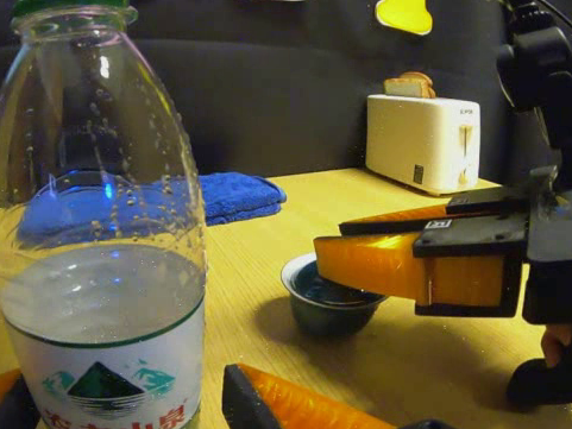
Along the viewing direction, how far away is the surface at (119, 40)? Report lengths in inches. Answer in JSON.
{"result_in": 3.2}
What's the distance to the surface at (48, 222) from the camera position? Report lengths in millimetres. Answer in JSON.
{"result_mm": 74}
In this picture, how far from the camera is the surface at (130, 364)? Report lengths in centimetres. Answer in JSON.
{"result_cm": 8.6}
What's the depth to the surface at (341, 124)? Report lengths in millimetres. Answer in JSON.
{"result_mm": 677}
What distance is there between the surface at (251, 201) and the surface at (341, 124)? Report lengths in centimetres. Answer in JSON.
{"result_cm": 29.2}
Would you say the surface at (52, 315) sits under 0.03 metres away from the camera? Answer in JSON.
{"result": false}
